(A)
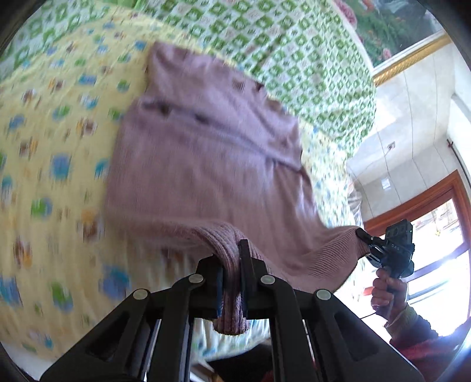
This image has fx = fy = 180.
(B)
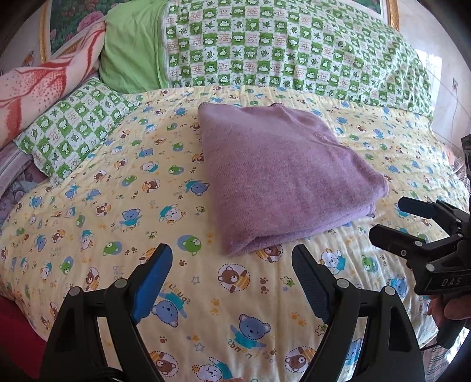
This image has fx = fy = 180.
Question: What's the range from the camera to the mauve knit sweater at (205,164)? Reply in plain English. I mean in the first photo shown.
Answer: Seen from the camera, the mauve knit sweater at (205,164) lies at a depth of 287mm.

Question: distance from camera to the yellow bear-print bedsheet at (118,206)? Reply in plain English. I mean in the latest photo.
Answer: Along the camera's viewing axis, the yellow bear-print bedsheet at (118,206) is 239mm out.

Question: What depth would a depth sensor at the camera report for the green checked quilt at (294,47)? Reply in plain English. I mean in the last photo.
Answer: Looking through the camera, the green checked quilt at (294,47) is about 404mm away.

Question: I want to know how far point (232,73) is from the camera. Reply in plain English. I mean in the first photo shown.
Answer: The camera sees point (232,73) at a depth of 413mm.

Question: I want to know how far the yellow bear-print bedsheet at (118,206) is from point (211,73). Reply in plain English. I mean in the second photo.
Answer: Measured point to point, the yellow bear-print bedsheet at (118,206) and point (211,73) are 488mm apart.

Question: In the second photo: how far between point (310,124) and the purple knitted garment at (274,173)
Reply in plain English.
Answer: A string stretched from point (310,124) to the purple knitted garment at (274,173) would measure 166mm.

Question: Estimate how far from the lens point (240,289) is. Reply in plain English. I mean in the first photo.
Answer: Seen from the camera, point (240,289) lies at a depth of 91mm.

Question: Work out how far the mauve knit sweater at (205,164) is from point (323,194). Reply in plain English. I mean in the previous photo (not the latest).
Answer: distance from the mauve knit sweater at (205,164) to point (323,194) is roughly 458mm

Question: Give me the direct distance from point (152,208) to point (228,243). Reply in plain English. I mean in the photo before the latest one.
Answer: Point (228,243) lies at a distance from point (152,208) of about 132mm.

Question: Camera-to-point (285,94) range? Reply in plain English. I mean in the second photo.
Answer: Point (285,94) has a depth from the camera of 479mm.

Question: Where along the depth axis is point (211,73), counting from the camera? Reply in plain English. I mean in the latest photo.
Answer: The distance from the camera to point (211,73) is 486mm.

